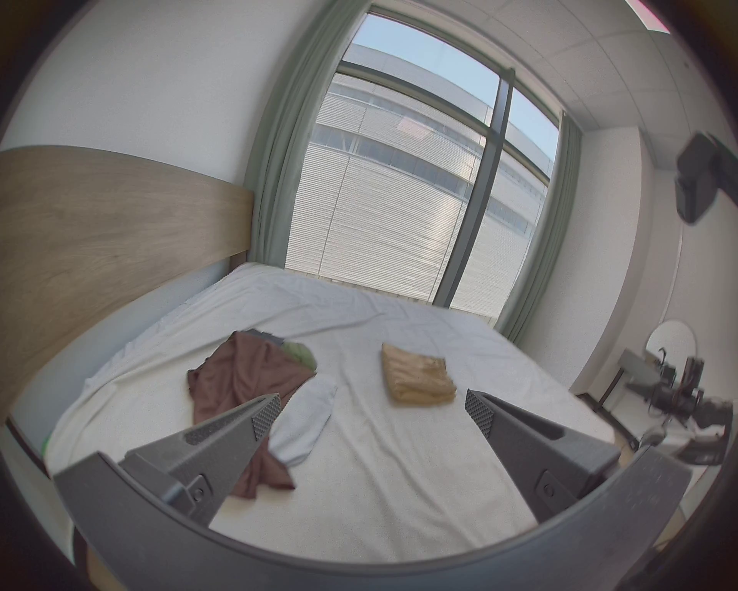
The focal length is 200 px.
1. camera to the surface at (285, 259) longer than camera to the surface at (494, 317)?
Nope.
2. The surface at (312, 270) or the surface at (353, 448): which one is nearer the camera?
surface at (353, 448)
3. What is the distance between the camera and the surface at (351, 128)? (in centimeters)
115
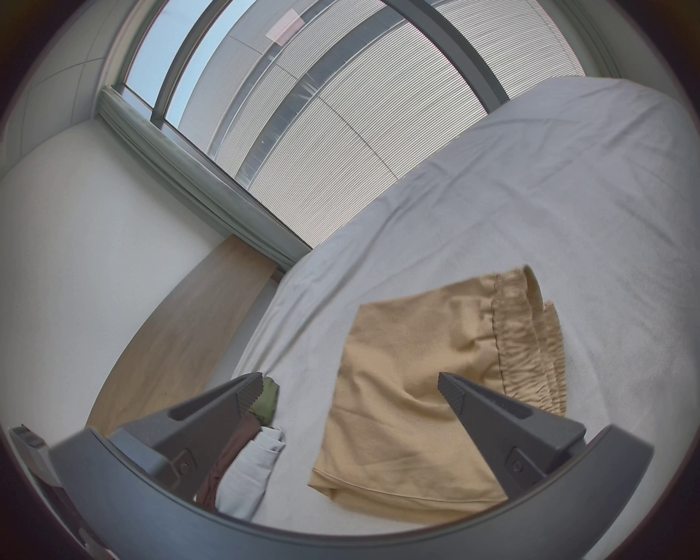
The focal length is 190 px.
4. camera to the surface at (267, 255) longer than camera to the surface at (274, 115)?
Yep.
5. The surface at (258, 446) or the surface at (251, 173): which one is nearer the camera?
surface at (258, 446)
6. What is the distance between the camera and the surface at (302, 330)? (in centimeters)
50
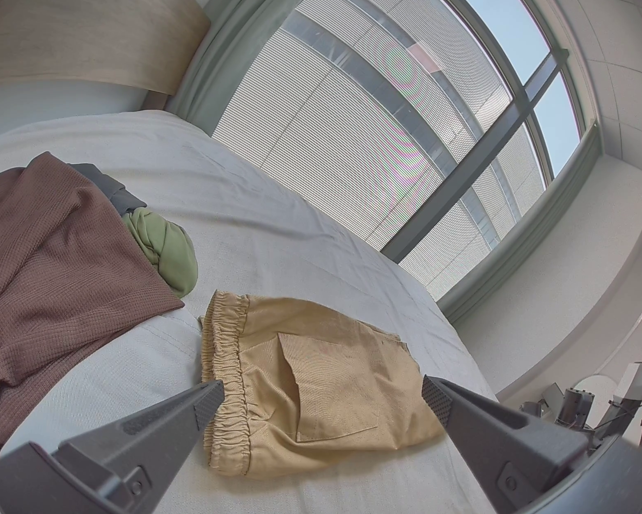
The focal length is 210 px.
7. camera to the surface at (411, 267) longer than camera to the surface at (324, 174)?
Yep.
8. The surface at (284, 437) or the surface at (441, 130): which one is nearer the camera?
surface at (284, 437)
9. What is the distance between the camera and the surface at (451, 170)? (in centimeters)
128
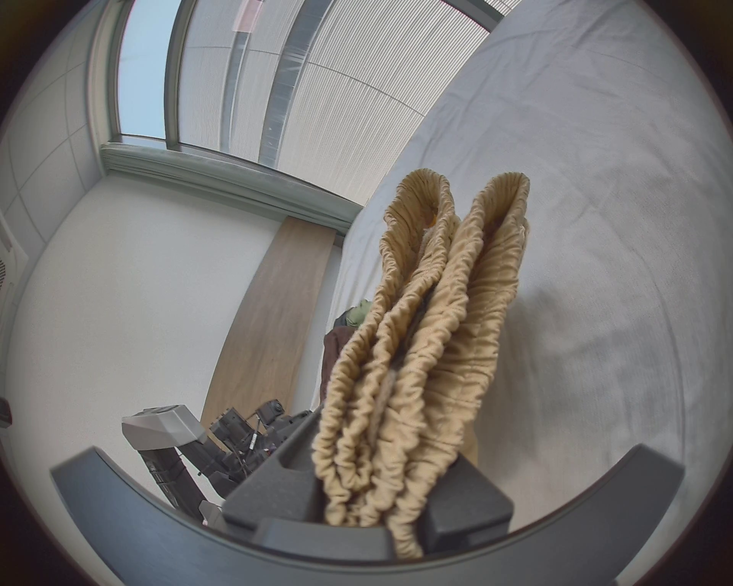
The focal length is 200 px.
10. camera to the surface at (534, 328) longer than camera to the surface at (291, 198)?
Nope.
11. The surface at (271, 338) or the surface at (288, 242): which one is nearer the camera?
surface at (271, 338)
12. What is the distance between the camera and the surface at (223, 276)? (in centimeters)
101
